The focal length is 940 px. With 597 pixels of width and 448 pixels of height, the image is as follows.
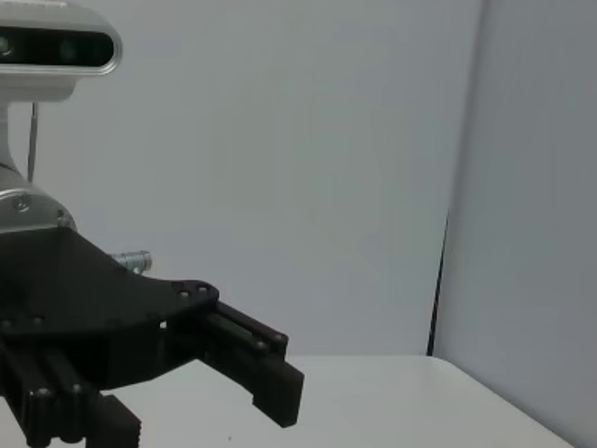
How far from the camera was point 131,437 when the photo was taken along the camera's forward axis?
29.4 centimetres

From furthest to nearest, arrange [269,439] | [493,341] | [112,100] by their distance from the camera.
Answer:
[493,341]
[112,100]
[269,439]

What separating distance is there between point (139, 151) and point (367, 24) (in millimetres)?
235

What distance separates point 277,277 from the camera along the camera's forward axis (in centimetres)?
87.7

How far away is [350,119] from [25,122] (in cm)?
28.7

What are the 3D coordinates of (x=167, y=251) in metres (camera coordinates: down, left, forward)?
(0.024, 0.116, 0.833)

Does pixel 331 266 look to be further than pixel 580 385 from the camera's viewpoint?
Yes

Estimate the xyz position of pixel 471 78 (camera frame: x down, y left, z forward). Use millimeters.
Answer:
(-138, -164, 890)

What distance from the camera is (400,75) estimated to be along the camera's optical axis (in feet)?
2.844

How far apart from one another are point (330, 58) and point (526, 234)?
0.760 ft

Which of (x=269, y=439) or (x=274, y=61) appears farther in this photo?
(x=274, y=61)

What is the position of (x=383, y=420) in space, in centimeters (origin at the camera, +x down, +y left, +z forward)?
(15.8, -6.8, 76.6)

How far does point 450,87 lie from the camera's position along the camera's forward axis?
88.7cm

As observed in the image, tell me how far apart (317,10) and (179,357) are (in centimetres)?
53.0

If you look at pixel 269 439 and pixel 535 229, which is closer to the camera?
pixel 269 439

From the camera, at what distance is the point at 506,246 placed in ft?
2.777

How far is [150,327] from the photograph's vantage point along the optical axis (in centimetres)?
33.8

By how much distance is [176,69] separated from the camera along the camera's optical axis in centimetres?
79.4

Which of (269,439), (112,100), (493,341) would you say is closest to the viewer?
(269,439)

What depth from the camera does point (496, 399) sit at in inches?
33.49

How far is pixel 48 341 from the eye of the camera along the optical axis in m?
0.322

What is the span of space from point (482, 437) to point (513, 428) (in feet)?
0.138

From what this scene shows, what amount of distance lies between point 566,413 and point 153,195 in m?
0.388
